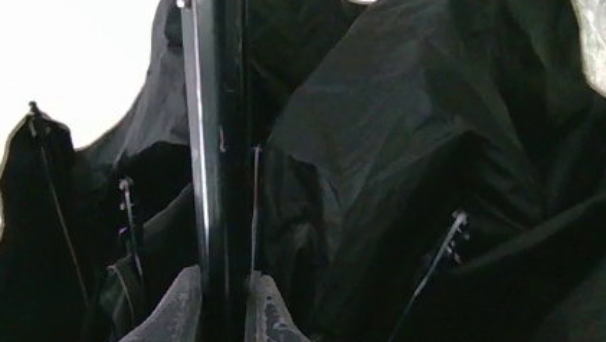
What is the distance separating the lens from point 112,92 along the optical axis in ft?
1.727

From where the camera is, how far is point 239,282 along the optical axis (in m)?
0.120

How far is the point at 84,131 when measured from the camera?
1.718ft

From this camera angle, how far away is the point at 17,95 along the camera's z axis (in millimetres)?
495

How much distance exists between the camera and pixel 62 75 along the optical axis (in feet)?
1.667

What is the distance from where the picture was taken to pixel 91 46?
1.677ft

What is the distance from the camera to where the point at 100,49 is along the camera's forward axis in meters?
0.514

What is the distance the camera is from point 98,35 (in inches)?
20.10
